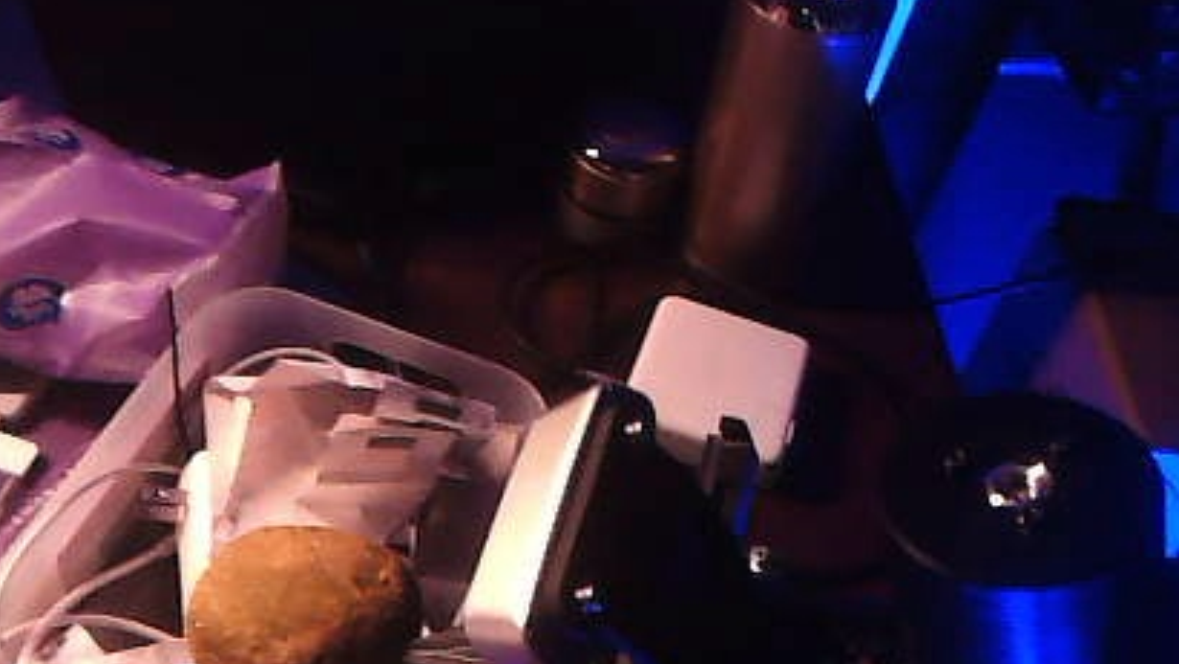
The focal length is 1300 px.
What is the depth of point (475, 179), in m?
0.715
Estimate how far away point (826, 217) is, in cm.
67.0
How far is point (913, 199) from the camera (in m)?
1.045
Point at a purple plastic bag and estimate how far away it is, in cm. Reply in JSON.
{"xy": [35, 248], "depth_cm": 53.5}
